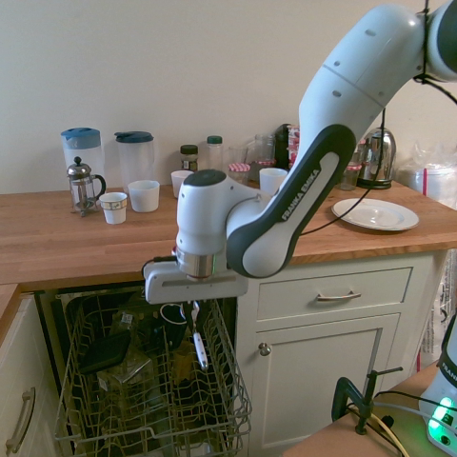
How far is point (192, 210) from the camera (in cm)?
62.1
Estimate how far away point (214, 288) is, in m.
0.74
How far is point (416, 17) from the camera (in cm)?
49.4
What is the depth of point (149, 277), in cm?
69.7
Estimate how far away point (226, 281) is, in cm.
73.7
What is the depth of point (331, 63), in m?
0.53
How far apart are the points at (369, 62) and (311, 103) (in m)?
0.09
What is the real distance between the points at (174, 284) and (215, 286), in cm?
8.0
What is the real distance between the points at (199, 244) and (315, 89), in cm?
30.0
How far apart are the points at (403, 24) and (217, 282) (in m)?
0.49
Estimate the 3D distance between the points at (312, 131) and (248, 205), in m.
0.16
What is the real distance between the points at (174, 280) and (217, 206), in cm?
17.9
